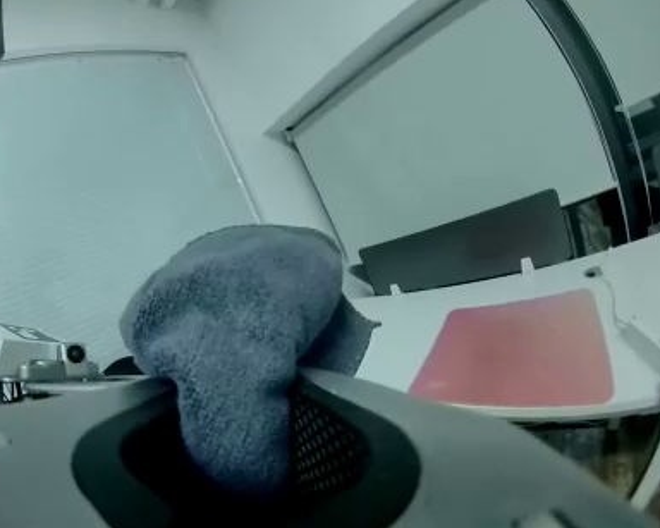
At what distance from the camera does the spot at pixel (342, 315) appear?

Roughly 0.131 m from the viewpoint.

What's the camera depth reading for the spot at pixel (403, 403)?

Its depth is about 0.077 m.

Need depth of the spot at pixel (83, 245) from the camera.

It's roughly 0.587 m from the lens.

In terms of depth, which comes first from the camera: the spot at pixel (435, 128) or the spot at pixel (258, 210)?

The spot at pixel (435, 128) is the nearer one.

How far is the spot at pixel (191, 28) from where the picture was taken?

I'd estimate 1.003 m.

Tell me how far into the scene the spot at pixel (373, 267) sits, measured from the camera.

1.183 m, roughly.

